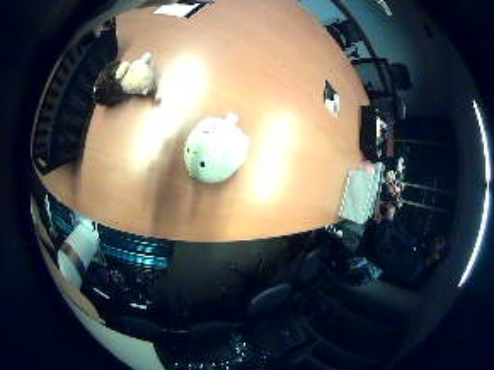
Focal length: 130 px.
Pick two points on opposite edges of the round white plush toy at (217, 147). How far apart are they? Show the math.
Actual span ≈ 12.1 cm
Edge pixels: (185, 165), (244, 133)
Span in pixels = √((244 − 185)² + (165 − 133)²) = 67 px
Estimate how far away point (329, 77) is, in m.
0.533
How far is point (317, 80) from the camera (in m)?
0.478
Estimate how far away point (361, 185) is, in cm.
65.8
